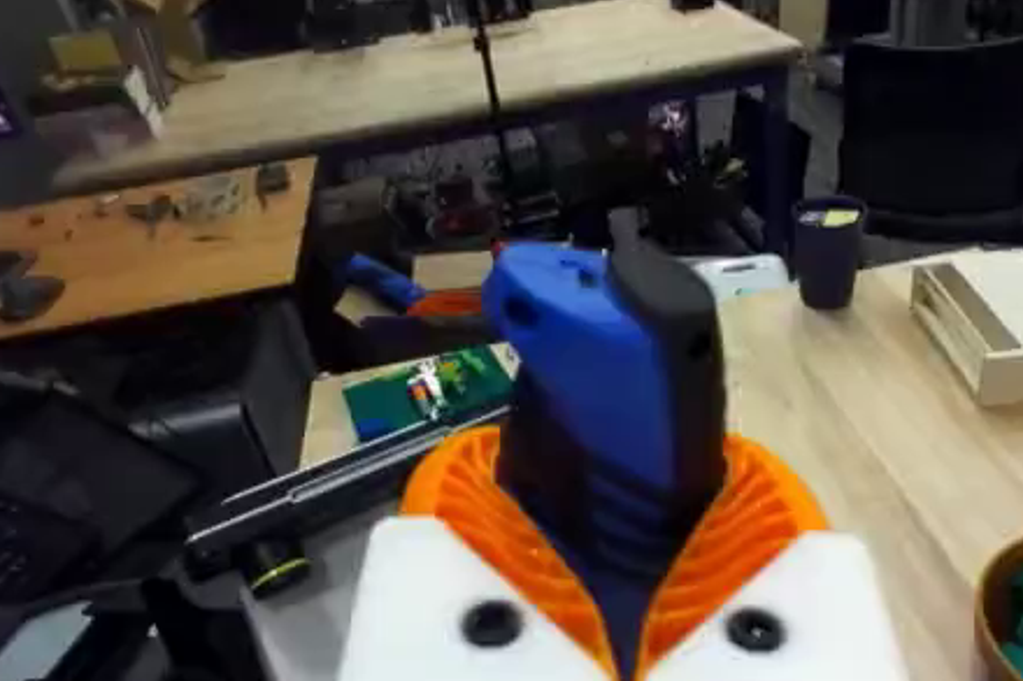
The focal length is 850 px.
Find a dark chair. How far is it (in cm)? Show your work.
Position in the image: (942, 131)
Opposite edges: (938, 239), (949, 47)
Size in pixels = sqrt((949 - 938)^2 + (239 - 47)^2) = 192 px
Physical size: about 44.5 cm
Depth = focal length * physical size / size in pixels = 850 * 44.5 / 192 = 197.0 cm
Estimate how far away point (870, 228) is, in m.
2.206
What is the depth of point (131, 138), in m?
2.312
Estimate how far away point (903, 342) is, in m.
0.853
